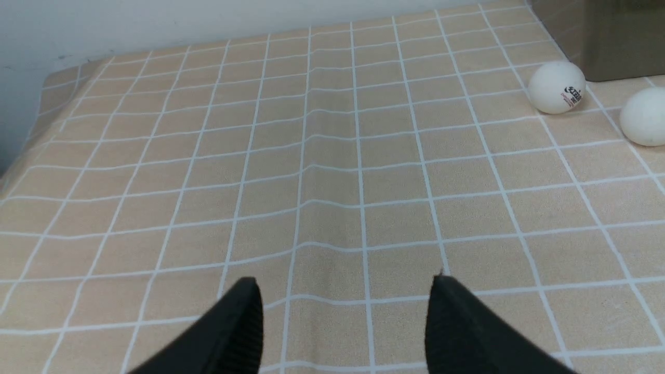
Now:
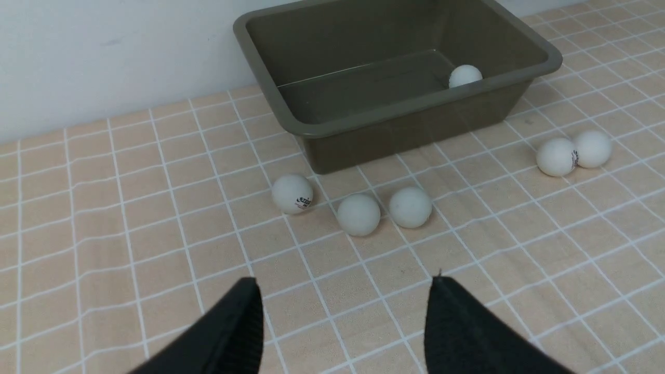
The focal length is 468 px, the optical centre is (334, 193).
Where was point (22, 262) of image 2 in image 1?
[256, 122]
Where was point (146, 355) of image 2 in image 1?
[362, 218]
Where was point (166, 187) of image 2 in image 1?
[401, 79]
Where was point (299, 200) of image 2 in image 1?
[567, 90]
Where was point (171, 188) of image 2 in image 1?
[406, 80]
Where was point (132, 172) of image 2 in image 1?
[368, 64]
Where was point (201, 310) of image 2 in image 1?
[428, 190]
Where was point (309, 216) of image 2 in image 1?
[574, 120]
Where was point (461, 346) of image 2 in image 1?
on the gripper
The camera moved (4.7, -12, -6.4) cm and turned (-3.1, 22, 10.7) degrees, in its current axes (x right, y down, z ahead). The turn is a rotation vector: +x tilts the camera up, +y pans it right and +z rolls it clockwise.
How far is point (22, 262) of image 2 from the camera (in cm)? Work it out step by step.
Match in image 1: (256, 122)
Lens distortion: small
With the camera's turn undone = (256, 122) rotated by (3.1, -22, -10.7) degrees = (29, 119)
Parallax in y = 119 - 262 = -143 px
Pixels from centre = 119 - 193 = -74 px
Depth = (focal length · move down - pixels from centre · move ahead) / parallax = (468 · (-12) - (-74) · (-6.4)) / (-143) = (-5616 - 473.6) / (-143) = -6089.6 / (-143) = 42.6 cm
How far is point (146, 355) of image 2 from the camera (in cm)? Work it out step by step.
Match in image 1: (362, 218)
Lens distortion: small
With the camera's turn undone = (362, 218) rotated by (3.1, -22, -10.7) degrees = (180, 205)
Parallax in y = 205 - 355 = -150 px
Pixels from centre = 205 - 193 = 12 px
Depth = (focal length · move down - pixels from centre · move ahead) / parallax = (468 · (-12) - 12 · (-6.4)) / (-150) = (-5616 - (-76.8)) / (-150) = -5539.2 / (-150) = 36.9 cm
